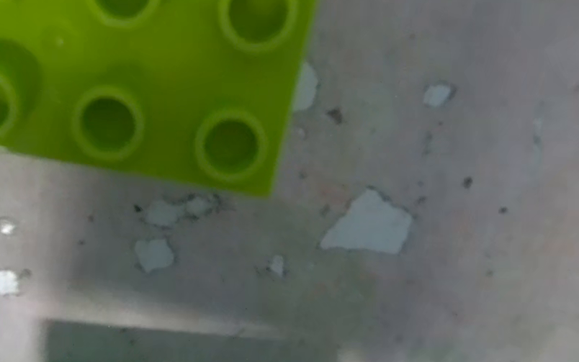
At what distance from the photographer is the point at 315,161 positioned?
0.093 m

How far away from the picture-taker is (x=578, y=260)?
0.111m

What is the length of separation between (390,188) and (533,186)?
26mm

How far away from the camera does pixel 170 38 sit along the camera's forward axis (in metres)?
0.060

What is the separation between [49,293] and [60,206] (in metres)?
0.019

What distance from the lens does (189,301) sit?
0.099 metres

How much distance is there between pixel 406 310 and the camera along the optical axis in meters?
0.109

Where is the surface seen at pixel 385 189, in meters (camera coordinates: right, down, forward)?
(0.017, 0.001, 0.098)

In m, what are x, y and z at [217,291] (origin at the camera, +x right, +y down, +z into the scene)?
(-0.015, 0.021, 0.099)

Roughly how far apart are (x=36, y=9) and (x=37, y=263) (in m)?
0.053

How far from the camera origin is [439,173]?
0.322ft

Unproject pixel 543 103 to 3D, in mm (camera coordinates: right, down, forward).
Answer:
(43, -13, 97)

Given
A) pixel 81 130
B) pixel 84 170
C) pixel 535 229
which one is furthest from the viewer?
pixel 535 229

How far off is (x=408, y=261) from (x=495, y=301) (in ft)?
0.068

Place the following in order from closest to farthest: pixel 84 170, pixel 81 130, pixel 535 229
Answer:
pixel 81 130
pixel 84 170
pixel 535 229

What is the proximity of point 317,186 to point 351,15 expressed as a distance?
2.9cm

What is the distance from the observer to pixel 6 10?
0.055 metres

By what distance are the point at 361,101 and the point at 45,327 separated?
0.251 feet

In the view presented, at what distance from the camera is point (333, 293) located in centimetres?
10.4

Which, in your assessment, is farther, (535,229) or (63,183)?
(535,229)

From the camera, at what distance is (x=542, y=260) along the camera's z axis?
0.109 meters

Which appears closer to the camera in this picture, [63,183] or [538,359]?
[63,183]
